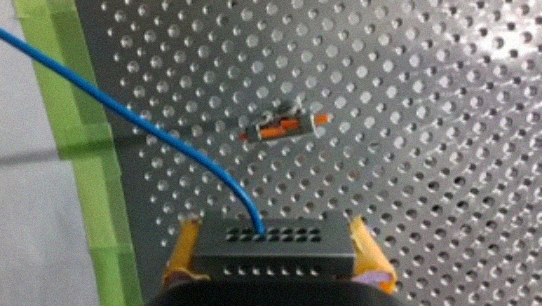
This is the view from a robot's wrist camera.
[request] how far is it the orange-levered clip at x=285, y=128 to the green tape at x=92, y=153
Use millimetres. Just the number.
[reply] 239
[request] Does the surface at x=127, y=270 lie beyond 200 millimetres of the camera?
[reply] yep
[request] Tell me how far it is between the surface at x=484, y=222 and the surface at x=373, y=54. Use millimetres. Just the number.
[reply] 162
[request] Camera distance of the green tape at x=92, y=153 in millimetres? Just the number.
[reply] 374
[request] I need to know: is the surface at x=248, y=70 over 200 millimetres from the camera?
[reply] yep
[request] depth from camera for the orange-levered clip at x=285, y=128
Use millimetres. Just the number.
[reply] 196
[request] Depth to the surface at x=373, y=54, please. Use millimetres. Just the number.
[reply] 347
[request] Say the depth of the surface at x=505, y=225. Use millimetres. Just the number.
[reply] 354
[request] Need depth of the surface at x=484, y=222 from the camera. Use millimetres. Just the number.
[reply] 355
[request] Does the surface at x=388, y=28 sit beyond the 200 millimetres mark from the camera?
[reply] yep
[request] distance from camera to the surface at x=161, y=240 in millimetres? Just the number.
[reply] 380
